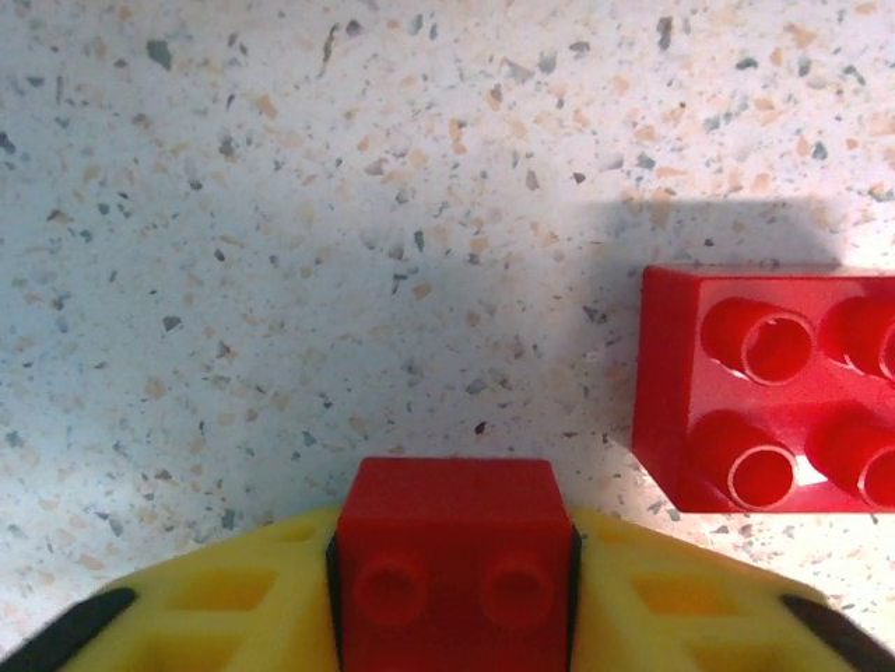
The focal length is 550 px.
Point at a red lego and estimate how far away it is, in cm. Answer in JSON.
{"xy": [765, 406], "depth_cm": 7.0}
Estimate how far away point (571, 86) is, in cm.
7.9
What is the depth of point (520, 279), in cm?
8.5
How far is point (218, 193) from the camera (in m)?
0.083
